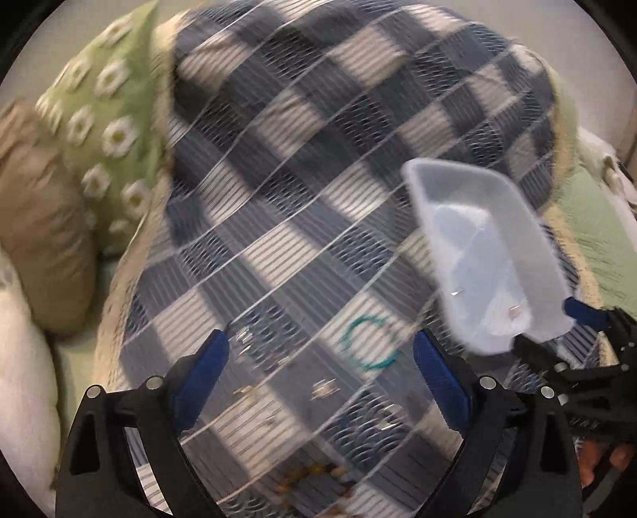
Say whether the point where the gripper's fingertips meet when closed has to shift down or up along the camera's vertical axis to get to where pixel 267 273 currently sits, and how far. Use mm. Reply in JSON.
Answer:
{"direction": "up", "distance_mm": 24}

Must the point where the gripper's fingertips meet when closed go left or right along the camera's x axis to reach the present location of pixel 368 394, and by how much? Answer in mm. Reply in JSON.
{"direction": "right", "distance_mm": 50}

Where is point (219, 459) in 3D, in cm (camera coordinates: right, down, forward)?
(-9.6, 19.2, 17.0)

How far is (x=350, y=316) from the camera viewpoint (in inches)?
10.27

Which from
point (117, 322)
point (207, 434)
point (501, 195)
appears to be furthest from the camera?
point (501, 195)

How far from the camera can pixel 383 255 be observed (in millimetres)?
306

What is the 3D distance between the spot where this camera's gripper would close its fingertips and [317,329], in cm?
12.7

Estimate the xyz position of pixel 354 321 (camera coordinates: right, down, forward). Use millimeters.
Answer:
(40, 61, 257)

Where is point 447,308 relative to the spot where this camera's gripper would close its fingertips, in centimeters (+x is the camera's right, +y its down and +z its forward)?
(11.6, 0.4, 6.3)

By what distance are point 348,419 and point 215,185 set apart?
0.351m

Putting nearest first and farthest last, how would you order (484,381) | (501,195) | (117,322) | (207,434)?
(484,381), (207,434), (117,322), (501,195)

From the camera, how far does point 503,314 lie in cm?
25.1

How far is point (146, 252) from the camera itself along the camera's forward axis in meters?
0.269

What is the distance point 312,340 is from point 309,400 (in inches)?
2.51

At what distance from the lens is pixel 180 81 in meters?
0.221

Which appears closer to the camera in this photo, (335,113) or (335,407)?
(335,407)

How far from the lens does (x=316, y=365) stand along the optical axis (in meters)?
0.231

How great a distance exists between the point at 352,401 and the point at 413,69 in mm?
406

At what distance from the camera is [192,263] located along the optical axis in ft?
0.995

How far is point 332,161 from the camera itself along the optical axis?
0.327 m

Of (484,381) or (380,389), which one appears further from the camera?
(380,389)

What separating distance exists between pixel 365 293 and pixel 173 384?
0.234 meters

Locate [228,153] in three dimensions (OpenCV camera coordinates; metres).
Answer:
(-0.128, -0.160, 0.310)

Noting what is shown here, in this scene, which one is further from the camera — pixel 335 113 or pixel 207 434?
pixel 335 113

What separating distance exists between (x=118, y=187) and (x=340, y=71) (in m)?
0.318

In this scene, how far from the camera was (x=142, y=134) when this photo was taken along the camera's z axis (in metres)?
0.217

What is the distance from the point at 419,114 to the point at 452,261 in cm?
21.1
